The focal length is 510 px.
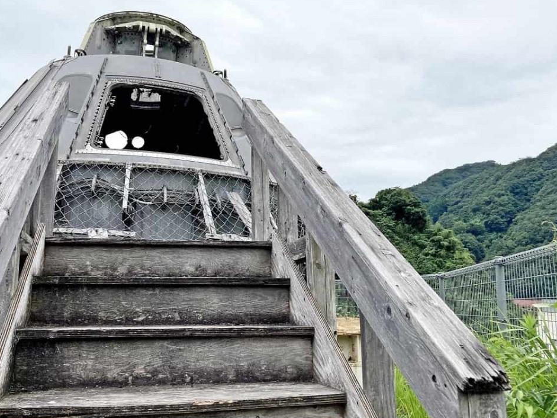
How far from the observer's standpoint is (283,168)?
2.39 metres

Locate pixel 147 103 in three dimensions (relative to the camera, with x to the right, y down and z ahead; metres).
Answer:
(-2.41, -1.93, 9.24)

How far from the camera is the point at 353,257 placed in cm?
165

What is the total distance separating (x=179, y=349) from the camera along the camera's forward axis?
1929 millimetres

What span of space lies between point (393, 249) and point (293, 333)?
63 centimetres

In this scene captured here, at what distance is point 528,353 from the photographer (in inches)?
121

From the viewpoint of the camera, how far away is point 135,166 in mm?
5768

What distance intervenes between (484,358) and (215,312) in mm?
1307

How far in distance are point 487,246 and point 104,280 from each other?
32607mm

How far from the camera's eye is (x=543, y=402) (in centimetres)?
247

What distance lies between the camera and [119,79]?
7.23m

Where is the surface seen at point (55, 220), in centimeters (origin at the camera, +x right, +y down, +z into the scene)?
(-231, 12, 520)

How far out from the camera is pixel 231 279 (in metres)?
2.29

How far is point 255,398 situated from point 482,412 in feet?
2.60

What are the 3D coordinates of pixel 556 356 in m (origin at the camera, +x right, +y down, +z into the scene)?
(1.42, 0.75, 2.75)

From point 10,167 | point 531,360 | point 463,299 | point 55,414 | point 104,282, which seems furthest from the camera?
point 463,299

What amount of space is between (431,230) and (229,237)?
19.1m

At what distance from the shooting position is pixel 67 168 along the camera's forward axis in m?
5.48

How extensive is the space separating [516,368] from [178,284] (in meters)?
1.92

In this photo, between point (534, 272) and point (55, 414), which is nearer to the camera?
point (55, 414)

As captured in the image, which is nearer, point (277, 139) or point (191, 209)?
point (277, 139)

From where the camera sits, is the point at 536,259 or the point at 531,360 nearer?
the point at 531,360

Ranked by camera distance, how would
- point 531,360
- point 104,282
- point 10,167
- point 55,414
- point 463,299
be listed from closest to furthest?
1. point 55,414
2. point 10,167
3. point 104,282
4. point 531,360
5. point 463,299
